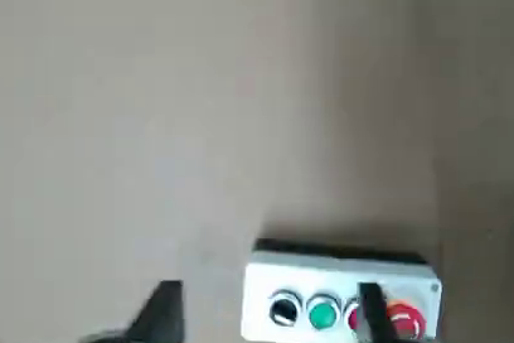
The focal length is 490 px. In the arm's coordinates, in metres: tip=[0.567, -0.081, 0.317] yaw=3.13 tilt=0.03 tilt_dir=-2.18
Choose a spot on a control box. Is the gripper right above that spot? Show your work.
Control box: pixel (340, 295)
Where the gripper would land: (289, 163)
Offset right in the picture ≈ 0.043 m
Offset up in the picture ≈ -0.107 m
Picture right, in the arm's axes = (cos(yaw), sin(yaw)) = (cos(3.13), sin(3.13)) = (-1.000, 0.012)
Picture up, in the arm's axes = (-sin(yaw), cos(yaw)) = (-0.012, -1.000)
Move = offset right · picture right + offset up · picture up = 0.043 · (-1.000, 0.012) + (-0.107) · (-0.012, -1.000) = (-0.042, 0.108) m
Target = tip + move = (0.567, -0.081) + (-0.042, 0.108) = (0.525, 0.027) m
Length of the move = √((-0.042)² + 0.108²) = 0.116 m
Lined up (within 0.02 m)? 0.116 ≥ 0.02, so no
